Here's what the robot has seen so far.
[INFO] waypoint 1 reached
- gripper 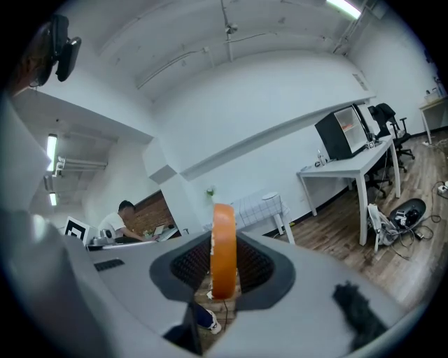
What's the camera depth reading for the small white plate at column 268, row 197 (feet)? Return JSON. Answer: {"value_ft": 3.1}
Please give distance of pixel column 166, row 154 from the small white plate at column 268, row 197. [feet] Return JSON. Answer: {"value_ft": 4.8}
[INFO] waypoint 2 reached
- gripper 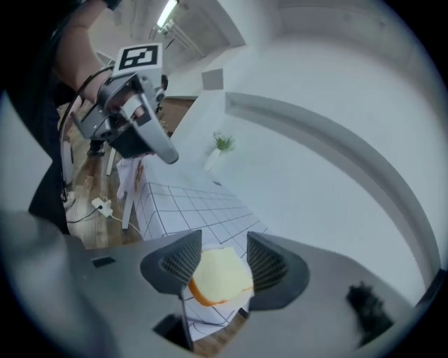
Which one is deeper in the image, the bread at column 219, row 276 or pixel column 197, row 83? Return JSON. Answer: {"value": "pixel column 197, row 83"}
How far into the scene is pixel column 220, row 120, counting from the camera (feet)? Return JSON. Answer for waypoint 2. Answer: {"value_ft": 3.4}
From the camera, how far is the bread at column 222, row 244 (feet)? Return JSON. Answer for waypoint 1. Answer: {"value_ft": 0.3}
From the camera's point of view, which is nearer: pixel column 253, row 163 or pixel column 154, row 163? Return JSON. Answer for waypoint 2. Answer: {"value": "pixel column 154, row 163"}
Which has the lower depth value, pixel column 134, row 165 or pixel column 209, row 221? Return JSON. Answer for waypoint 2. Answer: {"value": "pixel column 209, row 221"}
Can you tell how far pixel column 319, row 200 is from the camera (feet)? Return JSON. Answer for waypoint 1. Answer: {"value_ft": 4.4}
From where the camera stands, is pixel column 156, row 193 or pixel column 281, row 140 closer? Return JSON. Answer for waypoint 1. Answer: {"value": "pixel column 281, row 140"}
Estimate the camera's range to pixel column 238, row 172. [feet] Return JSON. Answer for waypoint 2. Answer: {"value_ft": 2.7}
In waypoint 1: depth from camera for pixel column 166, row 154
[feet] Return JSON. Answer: {"value_ft": 4.6}
